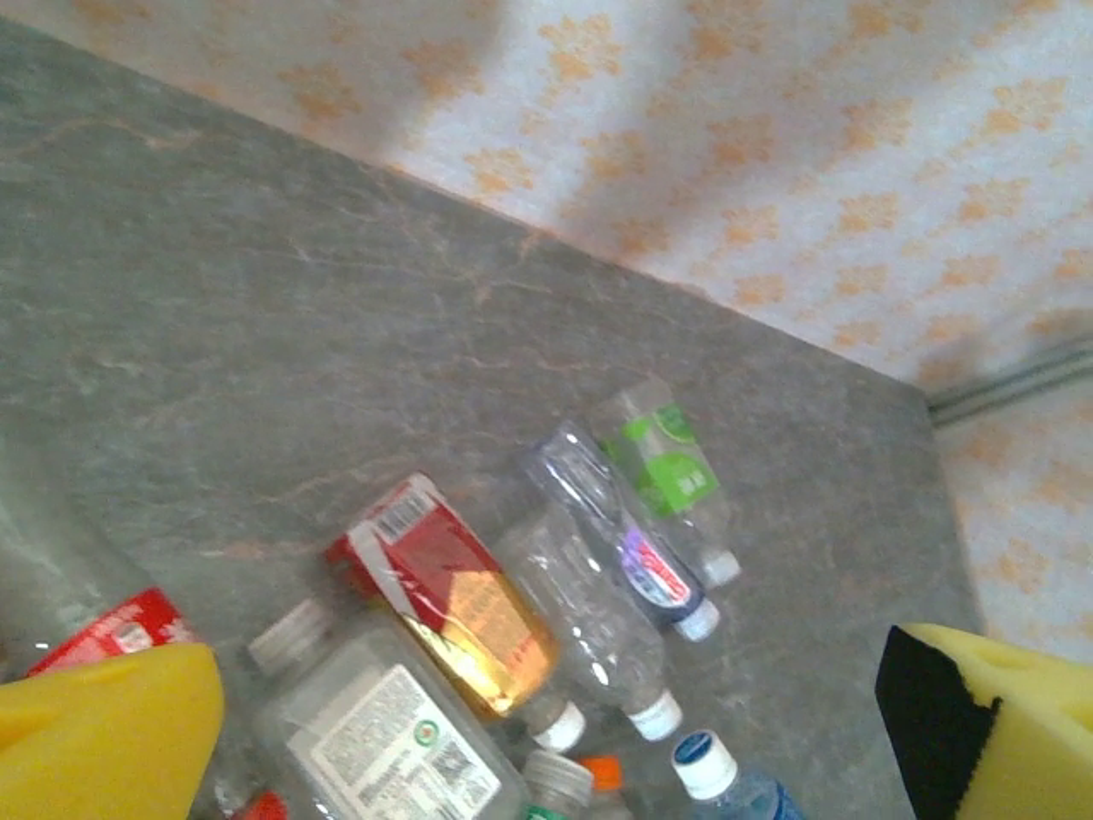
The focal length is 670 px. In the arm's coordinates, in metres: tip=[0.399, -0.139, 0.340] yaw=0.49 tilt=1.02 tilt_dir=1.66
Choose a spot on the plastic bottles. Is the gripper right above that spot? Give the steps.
Plastic bottles: pixel (453, 598)
Spot straight below the gripper: (235, 710)
Gap right in the picture ≈ 0.098 m
Gap up in the picture ≈ 0.056 m
Picture right, in the arm's axes = (cos(yaw), sin(yaw)) = (cos(0.49), sin(0.49)) = (0.882, 0.471)
Picture up, in the arm's axes = (-sin(yaw), cos(yaw)) = (-0.471, 0.882)
Move = gap right · picture right + gap up · picture up = 0.098 · (0.882, 0.471) + 0.056 · (-0.471, 0.882) = (0.060, 0.096) m
Goal = tip + move = (0.399, -0.139) + (0.060, 0.096) = (0.459, -0.043) m
Length of the move = √(0.060² + 0.096²) = 0.113 m
Lined up (within 0.02 m)? 0.113 ≥ 0.02, so no
